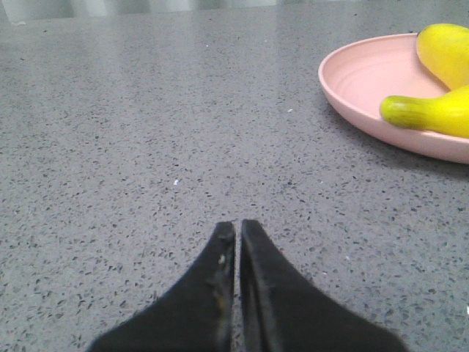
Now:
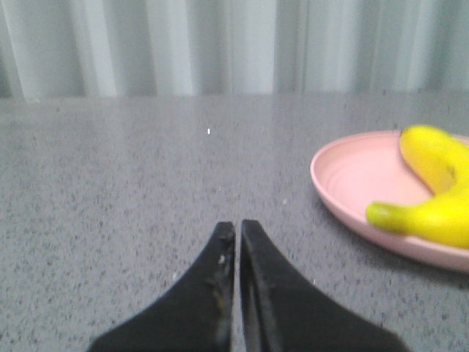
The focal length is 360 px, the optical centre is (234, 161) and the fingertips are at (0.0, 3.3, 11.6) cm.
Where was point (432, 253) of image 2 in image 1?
[450, 148]
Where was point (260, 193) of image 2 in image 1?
[264, 103]
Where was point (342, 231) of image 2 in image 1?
[352, 134]
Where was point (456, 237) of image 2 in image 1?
out of view
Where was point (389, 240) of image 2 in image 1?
[403, 138]
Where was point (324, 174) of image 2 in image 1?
[333, 78]
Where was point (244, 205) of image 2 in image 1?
[247, 115]
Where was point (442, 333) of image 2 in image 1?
[458, 223]
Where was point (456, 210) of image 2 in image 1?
out of view
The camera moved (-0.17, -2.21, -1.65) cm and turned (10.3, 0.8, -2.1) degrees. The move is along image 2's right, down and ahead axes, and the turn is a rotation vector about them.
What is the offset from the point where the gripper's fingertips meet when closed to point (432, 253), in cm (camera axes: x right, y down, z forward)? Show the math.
Match in image 1: (450, 148)
Lens distortion: small
With the camera's turn undone = (450, 148) rotated by (-10.3, -0.8, 2.1) degrees = (445, 221)
Shift in y = 221 - 253 = -32 px
Pixels from centre = 221 - 161 = 60 px
Depth = (focal length × move down - pixels from centre × move ahead) / shift = (360 × (-2.21) - 60 × (-1.65)) / (-32) = (-795.6 - (-99)) / (-32) = -696.6 / (-32) = 21.8 cm
Right of the camera ≈ 11.8 cm
Down from the camera ≈ 5.5 cm
From the fingertips = (right, down, depth) - fingertips = (11.8, 5.5, 21.8) - (0.0, 3.3, 11.6) = (11.8, 2.2, 10.2) cm
Between the fingers? no
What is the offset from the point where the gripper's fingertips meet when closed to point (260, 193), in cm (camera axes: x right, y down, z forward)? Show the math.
Match in image 1: (264, 103)
Lens distortion: small
With the camera's turn undone = (264, 103) rotated by (-10.3, -0.8, 2.1) degrees = (259, 169)
Shift in y = 169 - 193 = -24 px
Pixels from centre = 169 - 161 = 8 px
Depth = (focal length × move down - pixels from centre × move ahead) / shift = (360 × (-2.21) - 8 × (-1.65)) / (-24) = (-795.6 - (-13.2)) / (-24) = -782.4 / (-24) = 32.6 cm
Right of the camera = (x - centre x) × depth / focal length = (260 - 234) × 32.6 / 360 = 2.4 cm
Down from the camera = (y - centre y) × depth / focal length = (193 - 161) × 32.6 / 360 = 2.9 cm
From the fingertips = (right, down, depth) - fingertips = (2.4, 2.9, 32.6) - (0.0, 3.3, 11.6) = (2.4, -0.4, 21.0) cm
Between the fingers? no
